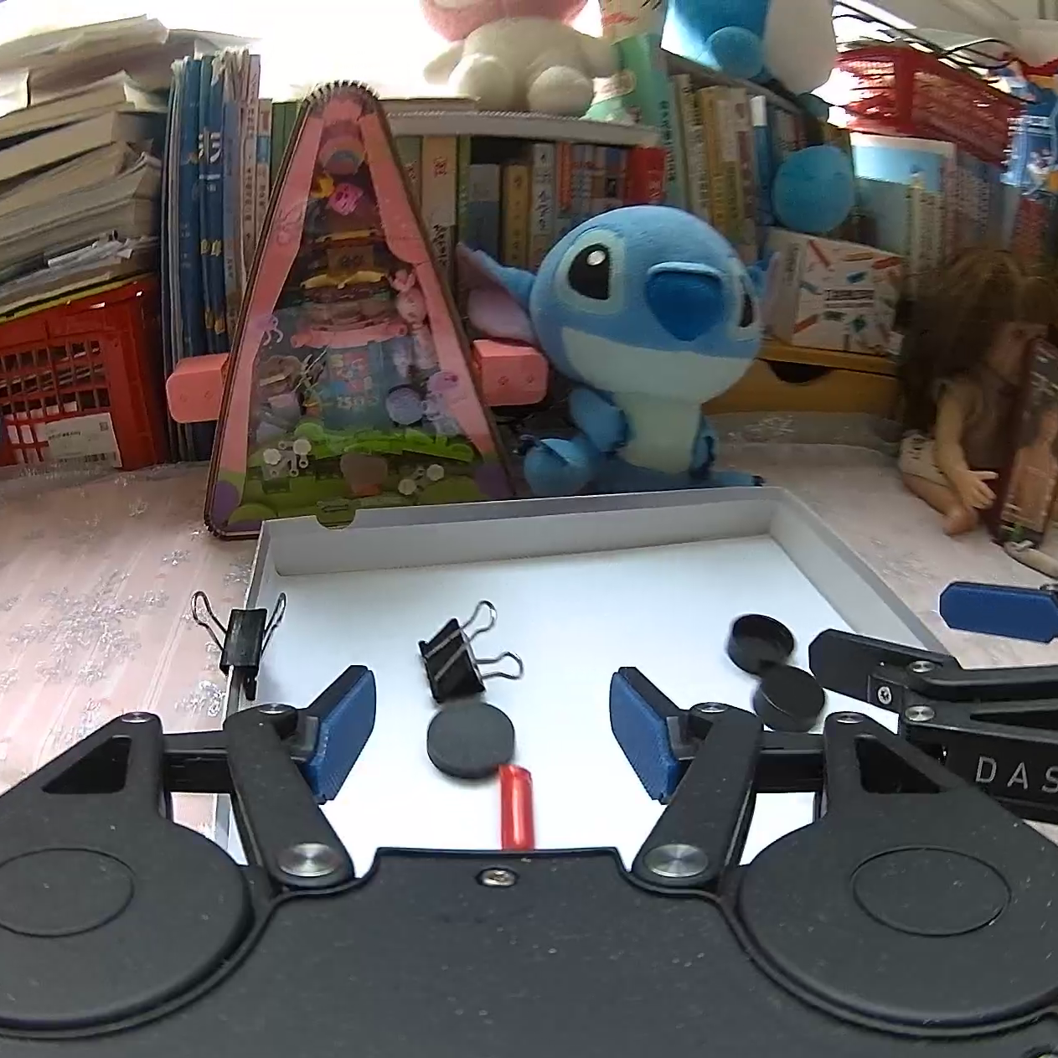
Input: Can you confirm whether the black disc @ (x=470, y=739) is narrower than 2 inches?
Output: yes
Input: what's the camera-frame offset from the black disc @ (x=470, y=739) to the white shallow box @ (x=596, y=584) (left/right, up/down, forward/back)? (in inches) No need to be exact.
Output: right 2 inches; up 2 inches; forward 4 inches
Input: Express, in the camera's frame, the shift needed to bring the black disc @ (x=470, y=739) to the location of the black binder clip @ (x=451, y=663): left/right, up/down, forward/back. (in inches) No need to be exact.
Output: left 0 inches; up 1 inch; forward 1 inch
